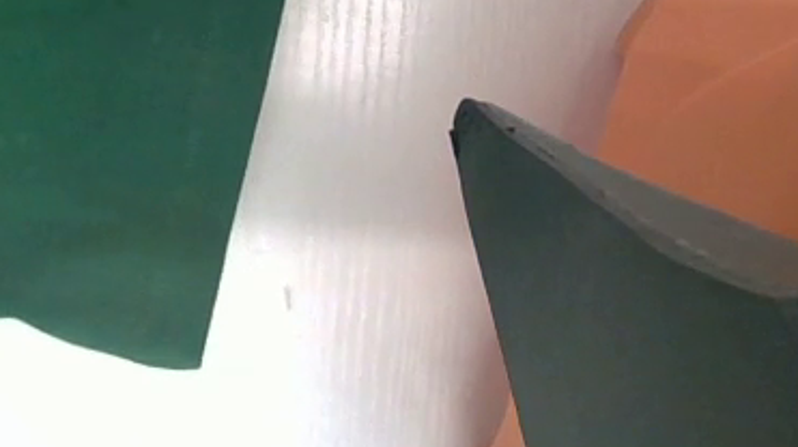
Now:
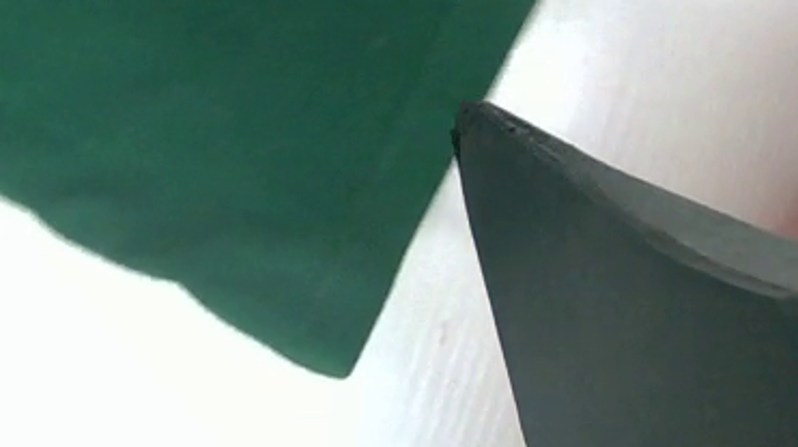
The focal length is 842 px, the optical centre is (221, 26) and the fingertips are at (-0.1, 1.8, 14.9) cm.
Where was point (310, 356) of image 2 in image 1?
[156, 355]
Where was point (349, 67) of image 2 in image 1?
[135, 65]
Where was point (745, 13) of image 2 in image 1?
out of view
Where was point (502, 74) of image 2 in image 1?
[281, 38]
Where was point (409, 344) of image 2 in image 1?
[256, 318]
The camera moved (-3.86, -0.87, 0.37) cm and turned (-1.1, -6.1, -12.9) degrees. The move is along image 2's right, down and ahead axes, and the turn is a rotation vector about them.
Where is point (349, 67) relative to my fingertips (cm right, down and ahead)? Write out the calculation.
Match in image 1: (135, 65)
Lens distortion: small
With the camera's turn undone = (135, 65) rotated by (1.1, 6.1, 12.9) degrees = (220, 39)
Shift in x = 220 - 349 = -129 px
Pixels from centre = 220 - 221 = -1 px
Depth = (focal length * move right - pixels from centre * move ahead) / shift = (842 * (-3.86) - (-1) * 0.37) / (-129) = (-3250.12 - (-0.37)) / (-129) = -3249.75 / (-129) = 25.2 cm
Right of the camera = (x - centre x) * depth / focal length = (349 - 221) * 25.2 / 842 = 3.8 cm
Down from the camera = (y - centre y) * depth / focal length = (67 - 26) * 25.2 / 842 = 1.2 cm
Offset = (right, down, depth) - fingertips = (3.8, 1.2, 25.2) - (-0.1, 1.8, 14.9) = (3.9, -0.6, 10.3) cm
Between the fingers? no
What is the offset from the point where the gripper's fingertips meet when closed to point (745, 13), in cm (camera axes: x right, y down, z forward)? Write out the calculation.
Match in image 1: out of view, so can't triangulate
Depth by eye ~ 23.3 cm
Right of the camera ~ 14.7 cm
Down from the camera ~ -0.4 cm
Offset = (right, down, depth) - fingertips = (14.7, -0.4, 23.3) - (-0.1, 1.8, 14.9) = (14.8, -2.2, 8.4) cm
Between the fingers? no
